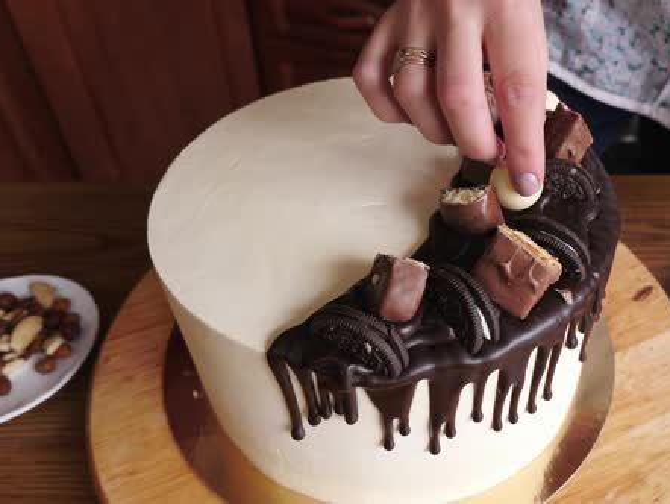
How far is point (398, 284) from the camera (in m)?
0.252
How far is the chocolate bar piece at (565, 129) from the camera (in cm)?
31.2
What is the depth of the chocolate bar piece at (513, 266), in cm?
25.9
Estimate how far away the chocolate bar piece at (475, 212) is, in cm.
28.4
